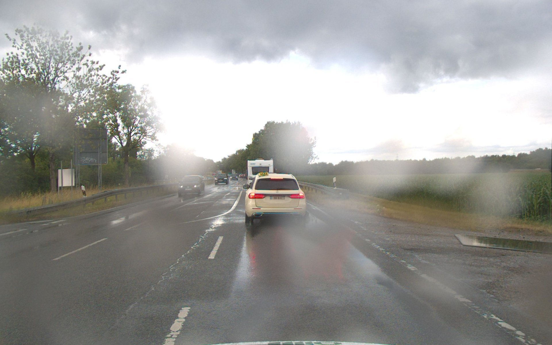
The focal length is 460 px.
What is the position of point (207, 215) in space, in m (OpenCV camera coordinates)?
(-2.69, 1.60, 17.04)

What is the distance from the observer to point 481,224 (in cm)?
1691

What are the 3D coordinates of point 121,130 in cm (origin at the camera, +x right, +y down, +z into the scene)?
(-1600, -373, 4663)

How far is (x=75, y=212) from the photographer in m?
19.8

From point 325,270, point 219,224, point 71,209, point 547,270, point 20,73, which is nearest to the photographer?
point 325,270

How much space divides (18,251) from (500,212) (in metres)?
18.5

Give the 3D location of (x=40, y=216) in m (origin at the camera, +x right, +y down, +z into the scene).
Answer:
(-9.72, 1.80, 18.78)

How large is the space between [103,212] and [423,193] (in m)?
20.1

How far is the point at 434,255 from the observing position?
28.8ft

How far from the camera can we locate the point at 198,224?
14070 mm

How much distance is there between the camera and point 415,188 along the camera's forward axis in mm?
31967

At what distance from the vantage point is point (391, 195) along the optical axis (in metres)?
36.6

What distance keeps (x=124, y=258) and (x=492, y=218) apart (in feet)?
51.3

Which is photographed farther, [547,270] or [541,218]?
[541,218]

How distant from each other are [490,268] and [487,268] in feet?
0.19

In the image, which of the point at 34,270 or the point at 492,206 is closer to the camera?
the point at 34,270

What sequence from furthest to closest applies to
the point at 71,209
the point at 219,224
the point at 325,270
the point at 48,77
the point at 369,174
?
1. the point at 369,174
2. the point at 48,77
3. the point at 71,209
4. the point at 219,224
5. the point at 325,270

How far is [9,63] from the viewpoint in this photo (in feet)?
104

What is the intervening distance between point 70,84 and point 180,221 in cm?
2460

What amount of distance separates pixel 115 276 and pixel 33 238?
6.42 m

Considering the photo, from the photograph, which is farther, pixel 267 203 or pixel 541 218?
pixel 541 218

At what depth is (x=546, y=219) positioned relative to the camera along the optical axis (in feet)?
56.0

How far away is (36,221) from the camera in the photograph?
17139 millimetres
